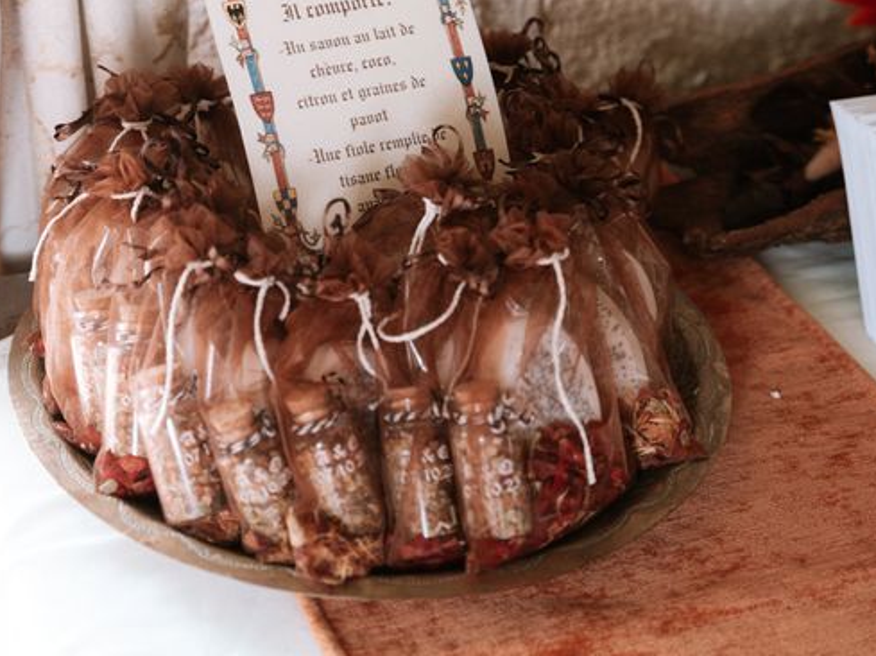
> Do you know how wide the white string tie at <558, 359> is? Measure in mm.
3mm
